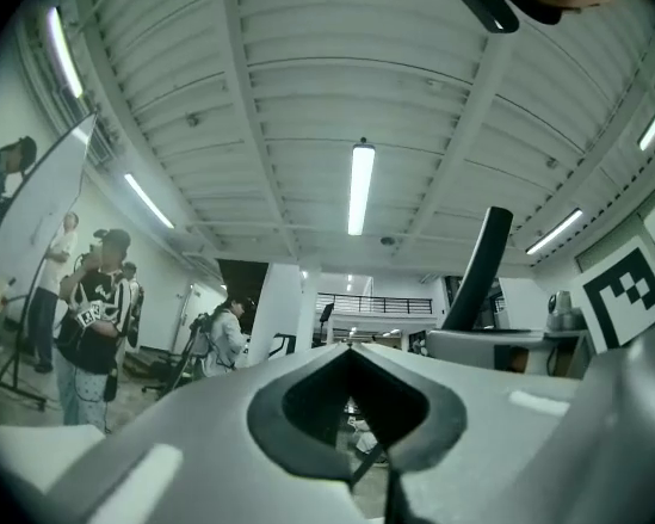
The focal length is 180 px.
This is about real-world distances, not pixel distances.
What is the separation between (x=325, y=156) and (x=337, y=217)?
945 millimetres

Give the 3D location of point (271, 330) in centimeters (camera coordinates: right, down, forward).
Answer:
(-105.3, 126.6, 322.1)

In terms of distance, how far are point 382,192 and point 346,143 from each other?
728mm

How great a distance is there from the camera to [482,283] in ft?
0.456

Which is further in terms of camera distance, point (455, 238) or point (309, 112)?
point (455, 238)

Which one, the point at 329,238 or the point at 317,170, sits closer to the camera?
the point at 317,170

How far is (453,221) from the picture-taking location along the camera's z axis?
2.157 m

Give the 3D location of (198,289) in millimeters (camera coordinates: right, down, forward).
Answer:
(-3246, 710, 4071)

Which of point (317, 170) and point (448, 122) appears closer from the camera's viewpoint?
point (448, 122)

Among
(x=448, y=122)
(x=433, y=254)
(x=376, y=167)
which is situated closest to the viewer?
(x=448, y=122)

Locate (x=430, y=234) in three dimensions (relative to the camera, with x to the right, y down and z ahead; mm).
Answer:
(1584, -419, 2500)

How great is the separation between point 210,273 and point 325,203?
363.2 cm

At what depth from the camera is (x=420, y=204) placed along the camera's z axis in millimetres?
2013

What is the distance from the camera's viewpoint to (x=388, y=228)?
252.9 centimetres

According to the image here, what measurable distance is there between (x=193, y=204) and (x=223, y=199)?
66.6 cm

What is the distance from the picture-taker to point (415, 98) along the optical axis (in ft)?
3.296

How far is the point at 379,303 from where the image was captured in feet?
21.947

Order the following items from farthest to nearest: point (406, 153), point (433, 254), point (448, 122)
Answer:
1. point (433, 254)
2. point (406, 153)
3. point (448, 122)

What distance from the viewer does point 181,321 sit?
143.44 inches

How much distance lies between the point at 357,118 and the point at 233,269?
146.30 inches

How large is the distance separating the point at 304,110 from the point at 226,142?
0.945 m

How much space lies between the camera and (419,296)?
6.096 metres

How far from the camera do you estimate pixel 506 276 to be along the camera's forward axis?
277.8cm
